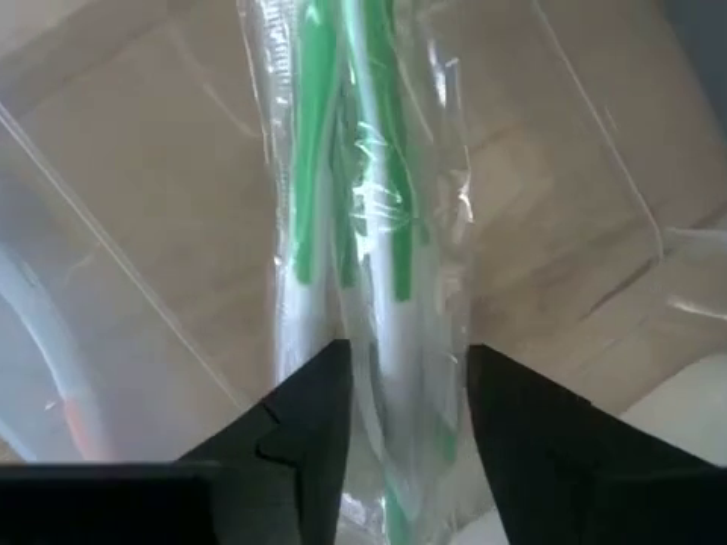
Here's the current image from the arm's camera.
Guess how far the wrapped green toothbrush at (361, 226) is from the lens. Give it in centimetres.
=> 11.2
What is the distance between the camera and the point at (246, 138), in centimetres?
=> 11.6
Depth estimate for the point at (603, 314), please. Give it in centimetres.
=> 13.7
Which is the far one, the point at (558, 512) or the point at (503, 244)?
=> point at (503, 244)
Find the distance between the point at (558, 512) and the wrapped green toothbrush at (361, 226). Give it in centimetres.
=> 6.9
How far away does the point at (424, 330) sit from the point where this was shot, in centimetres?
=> 12.0
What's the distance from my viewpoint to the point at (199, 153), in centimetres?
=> 11.5
